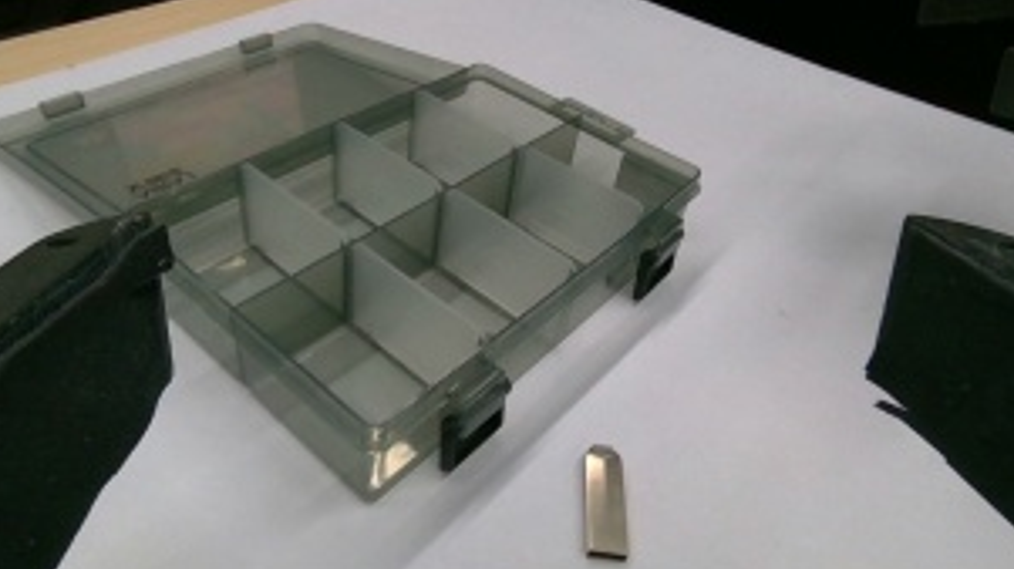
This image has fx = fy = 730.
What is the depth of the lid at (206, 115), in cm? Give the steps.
Real size ≈ 19.6 cm
Edge pixels: (40, 171), (401, 50)
Size in pixels = sqrt((401 - 40)^2 + (171 - 50)^2) = 381 px
Depth = focal length * real size / size in pixels = 730 * 19.6 / 381 = 37.6 cm
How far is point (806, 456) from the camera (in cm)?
25.6
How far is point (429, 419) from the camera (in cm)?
21.4
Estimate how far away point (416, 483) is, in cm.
23.0
